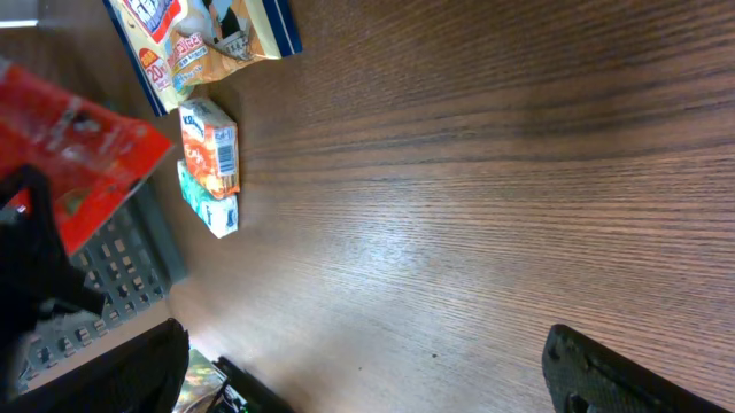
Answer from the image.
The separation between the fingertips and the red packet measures 273 mm.
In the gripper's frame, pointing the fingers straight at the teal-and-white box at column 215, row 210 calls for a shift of 142 mm left and 79 mm down.
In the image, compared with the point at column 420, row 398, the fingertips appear higher.
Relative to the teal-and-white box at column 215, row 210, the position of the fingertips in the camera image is lower.
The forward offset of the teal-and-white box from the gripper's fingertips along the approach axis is 246 mm.
